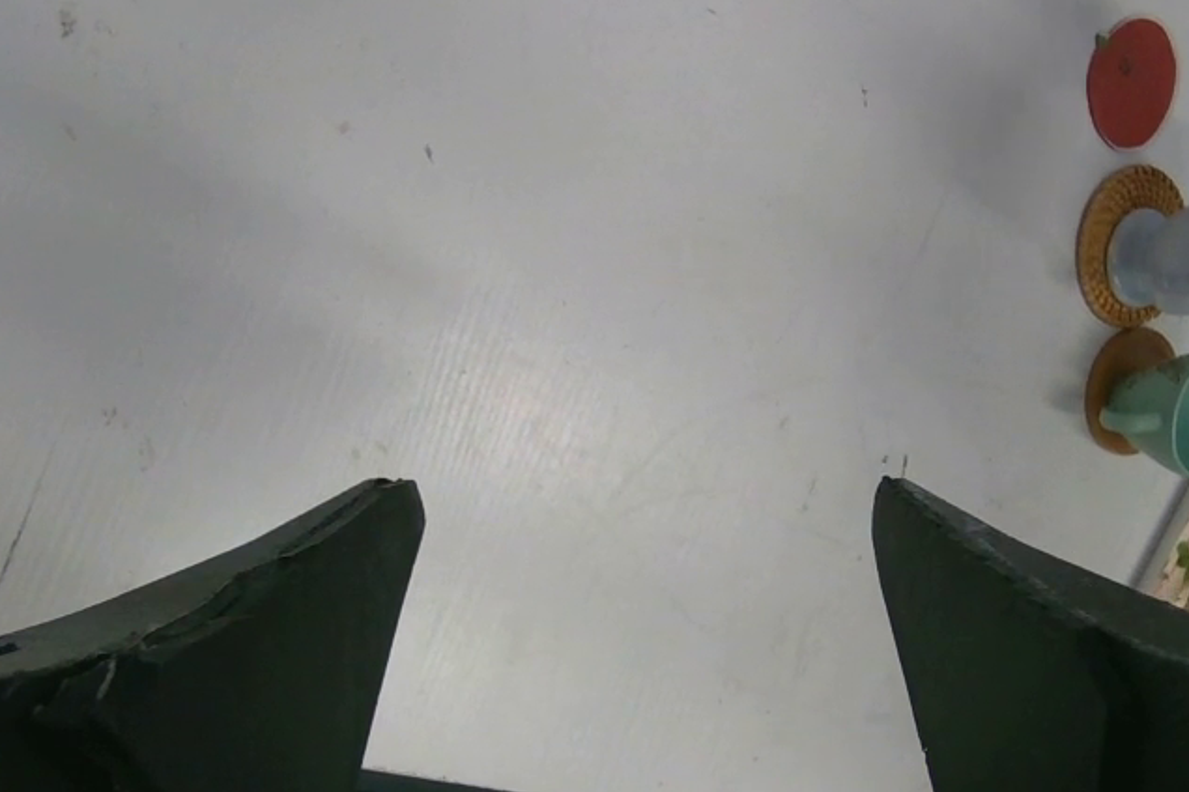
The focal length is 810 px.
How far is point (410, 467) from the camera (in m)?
0.367
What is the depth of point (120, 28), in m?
0.299
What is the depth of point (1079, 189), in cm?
51.5
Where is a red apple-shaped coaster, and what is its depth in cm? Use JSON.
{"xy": [1130, 62], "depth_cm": 51.4}
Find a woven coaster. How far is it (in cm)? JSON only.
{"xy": [1135, 187], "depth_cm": 52.6}
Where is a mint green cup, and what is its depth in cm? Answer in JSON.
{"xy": [1184, 408], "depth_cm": 53.0}
